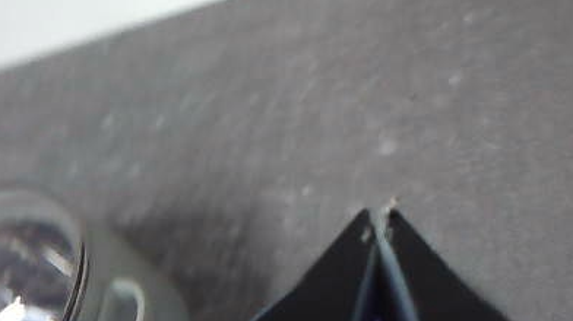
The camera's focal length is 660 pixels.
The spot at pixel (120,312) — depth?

38 centimeters

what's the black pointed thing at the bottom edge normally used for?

It looks like the gripper, used for grasping and picking up objects.

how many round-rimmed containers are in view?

just one

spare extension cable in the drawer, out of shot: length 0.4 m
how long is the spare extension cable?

0.4 m

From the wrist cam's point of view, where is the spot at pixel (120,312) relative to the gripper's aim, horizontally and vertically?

left by 15 centimeters, down by 18 centimeters

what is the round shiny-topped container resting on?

the dark grey surface

